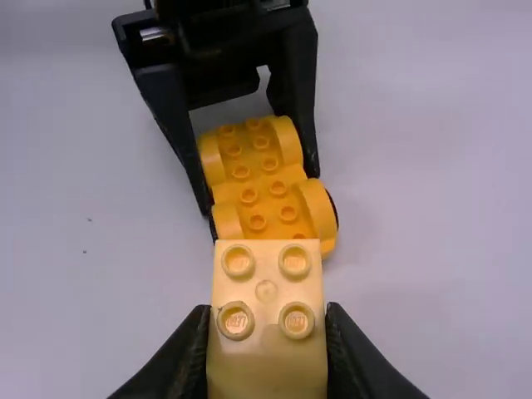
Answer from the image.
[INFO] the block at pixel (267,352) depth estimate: 8 centimetres.
